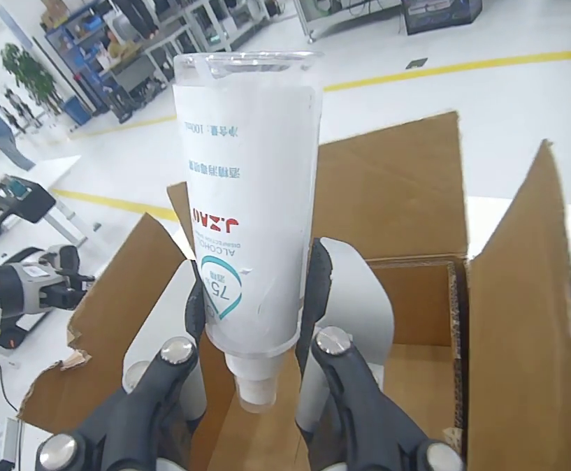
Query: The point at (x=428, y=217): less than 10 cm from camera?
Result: no
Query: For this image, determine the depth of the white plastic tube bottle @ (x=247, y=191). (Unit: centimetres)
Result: about 9.2 cm
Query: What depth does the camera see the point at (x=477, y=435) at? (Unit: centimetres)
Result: about 20.1 cm
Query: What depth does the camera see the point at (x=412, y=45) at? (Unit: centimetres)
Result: about 254.2 cm
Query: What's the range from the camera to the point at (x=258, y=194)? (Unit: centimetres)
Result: about 9.2 cm
